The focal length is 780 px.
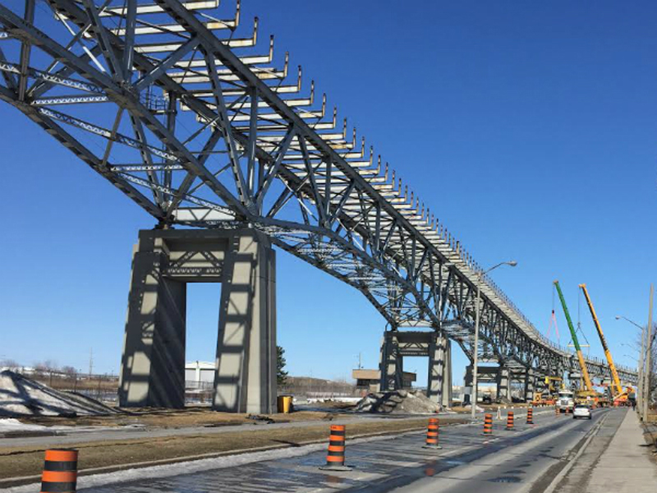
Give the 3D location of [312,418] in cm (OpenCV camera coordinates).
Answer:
(-85, 911, 4153)

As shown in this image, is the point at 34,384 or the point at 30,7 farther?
the point at 34,384

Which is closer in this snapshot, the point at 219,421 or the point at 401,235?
the point at 219,421

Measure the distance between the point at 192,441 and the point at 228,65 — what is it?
17.8m

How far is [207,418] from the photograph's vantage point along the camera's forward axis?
3312 cm

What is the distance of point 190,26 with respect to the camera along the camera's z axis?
101 ft

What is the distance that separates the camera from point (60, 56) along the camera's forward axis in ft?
78.6

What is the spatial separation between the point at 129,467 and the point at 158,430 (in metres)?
10.7

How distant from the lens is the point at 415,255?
68812 mm

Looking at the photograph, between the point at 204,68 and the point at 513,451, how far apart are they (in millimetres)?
20776

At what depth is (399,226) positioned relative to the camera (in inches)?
2406

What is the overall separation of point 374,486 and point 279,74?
23633 mm

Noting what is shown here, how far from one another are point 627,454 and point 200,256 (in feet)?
74.6

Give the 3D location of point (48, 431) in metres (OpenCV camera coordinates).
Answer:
(-8.05, 5.32, 22.53)

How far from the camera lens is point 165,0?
28422mm

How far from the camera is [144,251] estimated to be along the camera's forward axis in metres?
40.4

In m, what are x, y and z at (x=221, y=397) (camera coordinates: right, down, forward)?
(-5.01, 7.05, 36.69)

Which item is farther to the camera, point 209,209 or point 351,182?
point 351,182

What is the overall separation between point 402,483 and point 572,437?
25653 millimetres

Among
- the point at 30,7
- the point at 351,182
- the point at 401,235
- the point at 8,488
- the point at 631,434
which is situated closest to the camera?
the point at 8,488

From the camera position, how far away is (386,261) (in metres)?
65.8

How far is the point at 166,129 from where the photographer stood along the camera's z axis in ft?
98.9

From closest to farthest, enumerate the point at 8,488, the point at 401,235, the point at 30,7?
the point at 8,488 → the point at 30,7 → the point at 401,235
